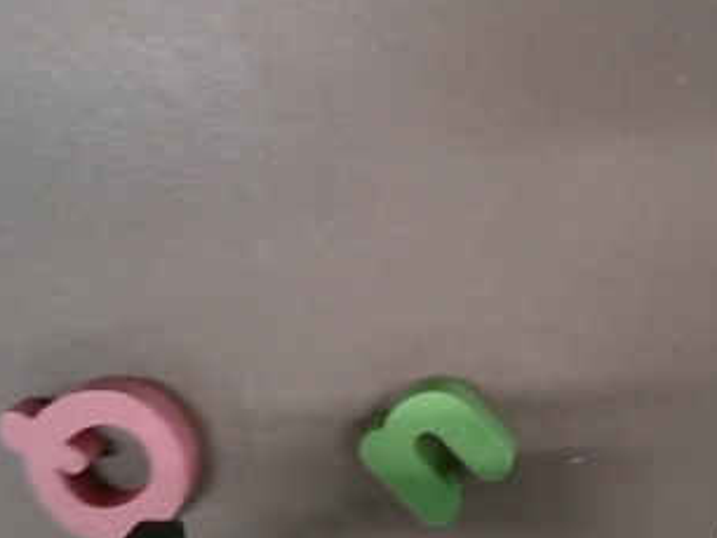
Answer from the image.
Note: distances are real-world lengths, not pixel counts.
Question: how far apart the spot at pixel <537, 48> and the spot at pixel <316, 452>
Answer: about 93 mm

Question: Tell me the distance from the viewpoint to the spot at pixel <367, 151>.
Answer: about 176 mm

Question: How far away does the spot at pixel <565, 534> sit from the point where this was shot?
Answer: about 187 mm

Question: From this vantage point, how far off is the spot at pixel <537, 48>?
Answer: about 165 mm

Question: Please tell me the depth of the spot at pixel <337, 287> as seen from the camera.
Answer: about 183 mm

Question: I'd like the distance from the camera to the spot at pixel <316, 452>.
Answer: about 193 mm

Question: depth of the spot at pixel <577, 482>
Answer: about 184 mm

